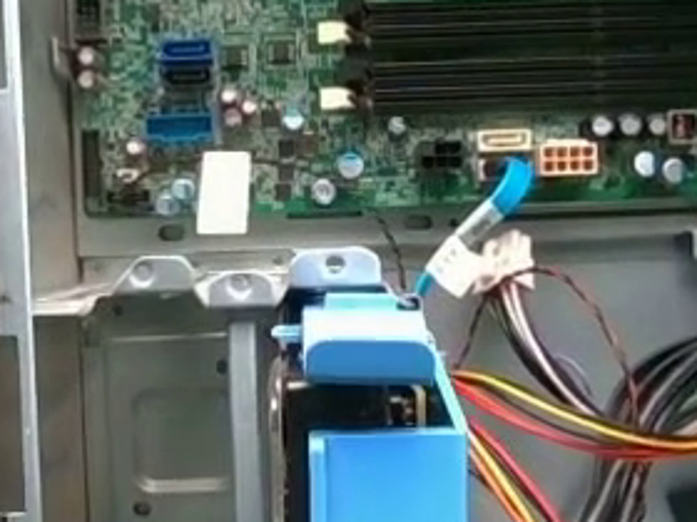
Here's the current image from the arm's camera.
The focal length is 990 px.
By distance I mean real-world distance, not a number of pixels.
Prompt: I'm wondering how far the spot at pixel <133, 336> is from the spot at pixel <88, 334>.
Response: Somewhere around 0.6 inches.

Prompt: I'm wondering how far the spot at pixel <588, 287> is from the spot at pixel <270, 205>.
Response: Somewhere around 4.4 inches.

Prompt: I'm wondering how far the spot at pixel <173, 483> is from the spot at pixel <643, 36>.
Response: Somewhere around 8.6 inches.

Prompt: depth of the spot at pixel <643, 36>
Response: 12.8 inches, roughly.

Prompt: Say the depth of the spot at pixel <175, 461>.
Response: 13.3 inches or so.

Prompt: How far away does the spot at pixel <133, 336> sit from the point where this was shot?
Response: I'd say 13.3 inches.

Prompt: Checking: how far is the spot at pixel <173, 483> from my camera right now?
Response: Roughly 13.3 inches from the viewpoint.

